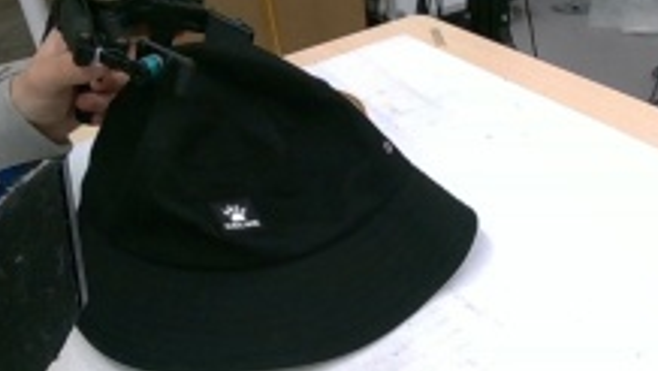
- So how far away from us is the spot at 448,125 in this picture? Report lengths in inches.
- 25.3in
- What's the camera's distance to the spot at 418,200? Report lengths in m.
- 0.489m
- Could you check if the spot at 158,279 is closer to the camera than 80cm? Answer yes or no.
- yes
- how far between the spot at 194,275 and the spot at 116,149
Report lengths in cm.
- 10.7cm
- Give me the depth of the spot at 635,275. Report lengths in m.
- 0.437m
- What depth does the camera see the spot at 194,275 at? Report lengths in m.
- 0.446m
